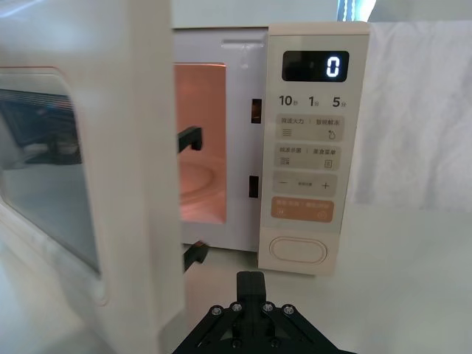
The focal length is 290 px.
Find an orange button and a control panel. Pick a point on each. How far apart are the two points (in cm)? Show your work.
Orange button: at (301, 210), depth ≈ 27.9 cm
Control panel: at (298, 250), depth ≈ 29.5 cm
Difference across the image ≈ 4.2 cm
Depth difference = 29.5 - 27.9 = 1.6 cm
Total distance = sqrt(difference across the image^2 + depth difference^2) = sqrt(4.2^2 + 1.6^2) = 4.5 cm
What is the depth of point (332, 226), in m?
0.279
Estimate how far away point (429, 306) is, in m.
0.283
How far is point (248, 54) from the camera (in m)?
0.242
